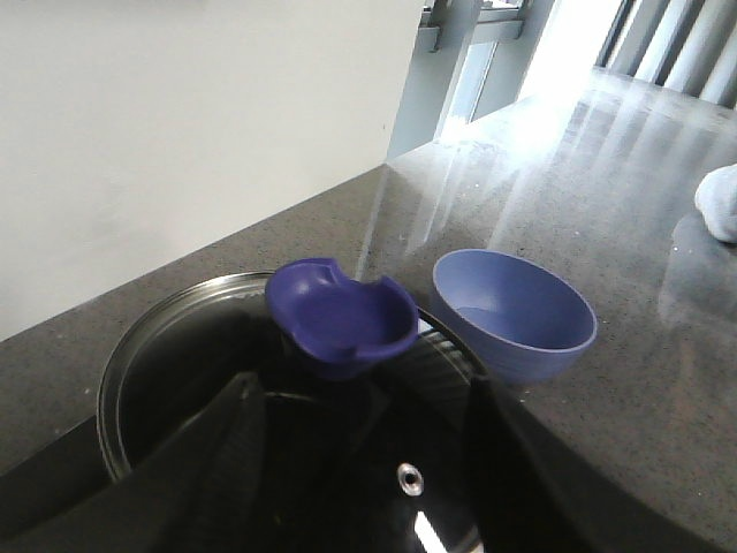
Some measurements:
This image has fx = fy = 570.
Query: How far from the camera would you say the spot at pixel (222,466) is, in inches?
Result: 3.2 in.
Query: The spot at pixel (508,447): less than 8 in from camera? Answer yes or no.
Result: yes
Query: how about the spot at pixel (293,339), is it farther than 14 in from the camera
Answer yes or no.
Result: no
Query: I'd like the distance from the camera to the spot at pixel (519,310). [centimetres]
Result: The depth is 55.7 cm.
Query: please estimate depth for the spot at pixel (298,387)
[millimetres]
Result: It's 228 mm away.
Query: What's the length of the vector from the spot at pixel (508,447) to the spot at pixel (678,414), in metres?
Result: 0.524 m
